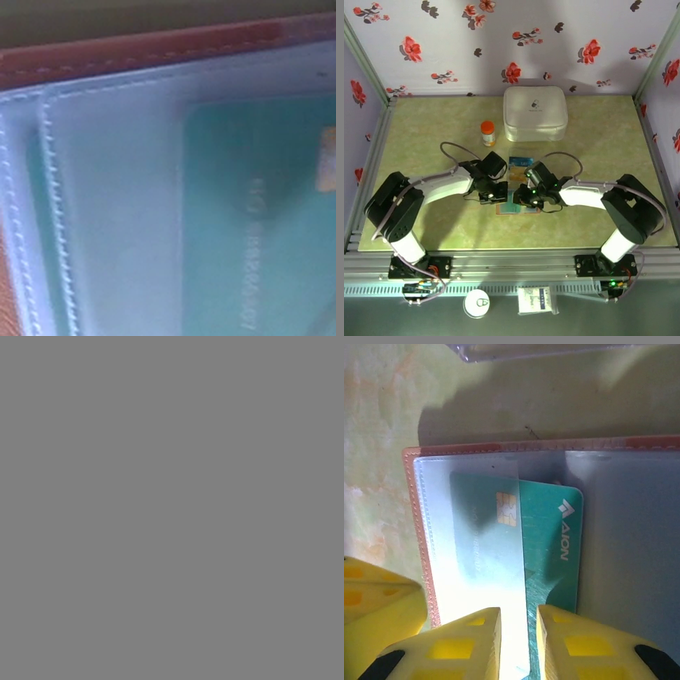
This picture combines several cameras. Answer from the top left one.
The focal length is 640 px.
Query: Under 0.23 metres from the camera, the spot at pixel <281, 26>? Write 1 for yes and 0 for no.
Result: 1
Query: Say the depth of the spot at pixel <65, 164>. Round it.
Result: 0.09 metres.
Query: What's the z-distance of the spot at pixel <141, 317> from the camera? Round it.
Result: 0.10 metres.
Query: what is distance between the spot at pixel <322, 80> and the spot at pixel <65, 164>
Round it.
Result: 0.04 metres.
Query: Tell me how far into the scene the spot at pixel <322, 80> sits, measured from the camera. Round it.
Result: 0.10 metres.
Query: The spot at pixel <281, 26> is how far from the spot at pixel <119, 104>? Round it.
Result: 0.03 metres.
